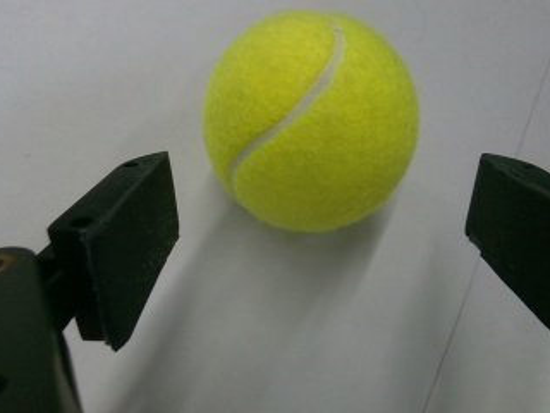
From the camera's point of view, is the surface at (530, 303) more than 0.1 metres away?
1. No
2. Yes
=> 1
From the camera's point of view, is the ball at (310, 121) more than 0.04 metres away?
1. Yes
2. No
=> 1
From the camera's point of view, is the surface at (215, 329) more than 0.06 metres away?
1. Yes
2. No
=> 1
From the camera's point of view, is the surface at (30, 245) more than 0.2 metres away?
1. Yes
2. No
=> 2
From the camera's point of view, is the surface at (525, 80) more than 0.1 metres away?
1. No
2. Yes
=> 2
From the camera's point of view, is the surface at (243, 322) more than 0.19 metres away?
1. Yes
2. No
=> 2
